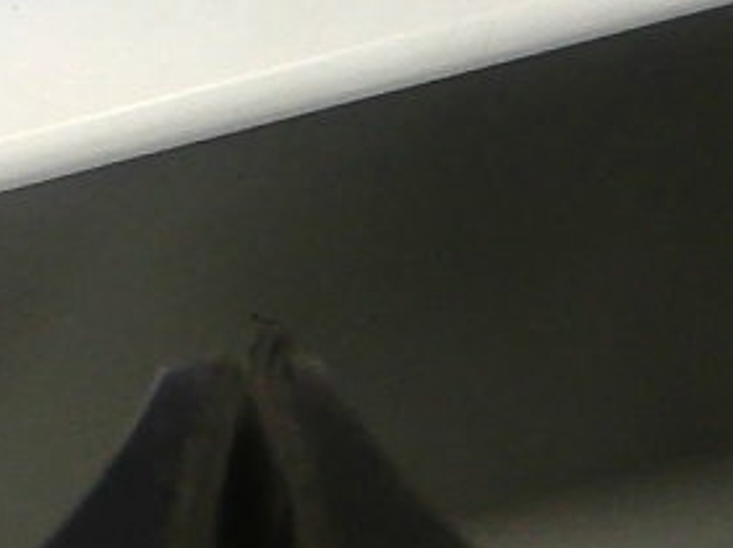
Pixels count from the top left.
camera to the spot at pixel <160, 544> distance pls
88 millimeters.

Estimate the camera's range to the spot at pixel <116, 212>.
1180 millimeters.

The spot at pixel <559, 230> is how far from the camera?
1204 millimeters.

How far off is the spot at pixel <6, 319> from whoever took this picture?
1181 millimeters.

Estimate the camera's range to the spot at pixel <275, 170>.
1194 millimeters.

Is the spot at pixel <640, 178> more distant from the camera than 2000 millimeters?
No.

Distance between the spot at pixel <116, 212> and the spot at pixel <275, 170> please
154 millimeters.

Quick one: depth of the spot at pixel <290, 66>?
371 millimeters.

